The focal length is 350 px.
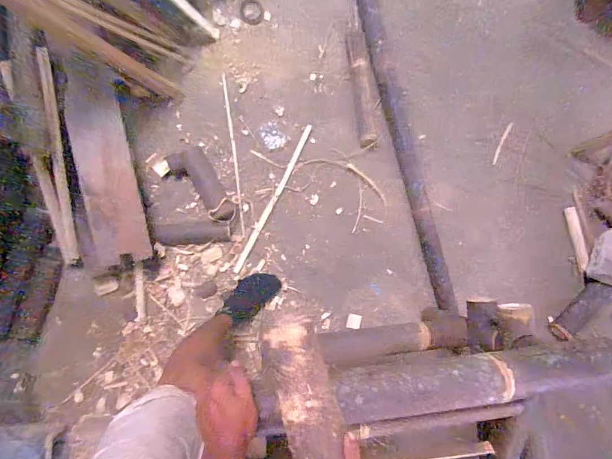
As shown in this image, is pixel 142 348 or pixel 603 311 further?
pixel 603 311

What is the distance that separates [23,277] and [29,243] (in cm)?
10.2

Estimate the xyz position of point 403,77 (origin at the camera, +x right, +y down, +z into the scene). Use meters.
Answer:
(0.342, -0.523, 1.211)

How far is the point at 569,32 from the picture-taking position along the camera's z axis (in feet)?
4.090

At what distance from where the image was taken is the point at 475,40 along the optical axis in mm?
1193

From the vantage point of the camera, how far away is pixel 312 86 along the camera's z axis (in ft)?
3.938

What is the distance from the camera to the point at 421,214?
1176mm

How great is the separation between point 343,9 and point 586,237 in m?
1.171

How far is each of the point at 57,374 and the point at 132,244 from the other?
432 mm

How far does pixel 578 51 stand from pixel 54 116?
5.629ft

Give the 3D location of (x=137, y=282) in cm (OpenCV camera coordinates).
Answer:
(-49.9, 15.9, 108.1)

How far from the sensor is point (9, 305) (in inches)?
41.36

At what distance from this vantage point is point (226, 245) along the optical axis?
1.134 metres

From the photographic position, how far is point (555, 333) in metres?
1.229

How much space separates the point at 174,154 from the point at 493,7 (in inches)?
46.18

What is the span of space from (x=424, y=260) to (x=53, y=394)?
120.9 cm

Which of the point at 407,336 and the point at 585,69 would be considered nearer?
the point at 407,336

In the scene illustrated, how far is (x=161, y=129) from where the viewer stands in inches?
44.39

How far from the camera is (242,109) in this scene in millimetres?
1177

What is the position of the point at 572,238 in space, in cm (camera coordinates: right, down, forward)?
(98.3, 3.3, 122.9)
